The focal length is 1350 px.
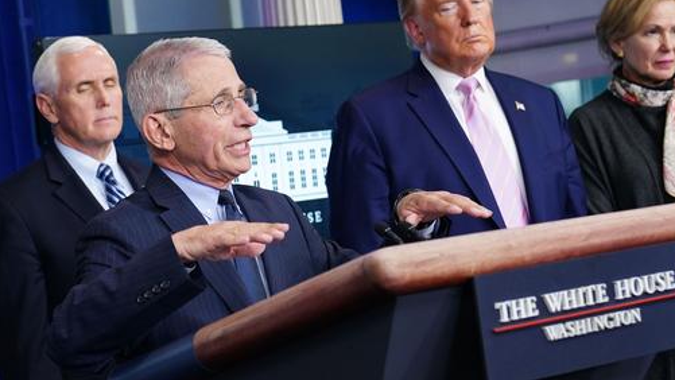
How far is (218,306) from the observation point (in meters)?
1.86

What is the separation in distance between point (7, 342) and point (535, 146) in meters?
1.28

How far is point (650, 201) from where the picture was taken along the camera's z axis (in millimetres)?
3087

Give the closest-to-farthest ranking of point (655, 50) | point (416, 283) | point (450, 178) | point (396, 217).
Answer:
point (416, 283) → point (396, 217) → point (450, 178) → point (655, 50)

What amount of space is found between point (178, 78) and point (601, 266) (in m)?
0.86

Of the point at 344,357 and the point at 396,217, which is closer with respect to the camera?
the point at 344,357

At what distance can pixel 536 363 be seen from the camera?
1.34 metres

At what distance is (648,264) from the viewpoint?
143cm

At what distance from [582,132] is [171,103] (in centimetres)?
143

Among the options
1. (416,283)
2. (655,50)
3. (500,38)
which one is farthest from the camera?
(500,38)

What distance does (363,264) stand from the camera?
125 centimetres

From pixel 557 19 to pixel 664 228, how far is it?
23.4 feet

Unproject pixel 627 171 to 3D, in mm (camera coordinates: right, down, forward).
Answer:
(673, -42, 3117)

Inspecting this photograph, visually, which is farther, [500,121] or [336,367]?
[500,121]

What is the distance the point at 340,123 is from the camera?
275cm

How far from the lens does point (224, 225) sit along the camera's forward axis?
155 centimetres

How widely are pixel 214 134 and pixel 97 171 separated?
4.33ft

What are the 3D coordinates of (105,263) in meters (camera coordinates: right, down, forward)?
(-0.32, 0.10, 1.88)

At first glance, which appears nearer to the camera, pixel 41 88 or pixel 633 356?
pixel 633 356

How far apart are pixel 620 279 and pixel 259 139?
10.1 ft

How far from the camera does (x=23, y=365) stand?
3.04 metres

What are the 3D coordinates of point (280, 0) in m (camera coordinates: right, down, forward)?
(-0.23, -0.78, 5.58)

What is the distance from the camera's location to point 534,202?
2576 mm
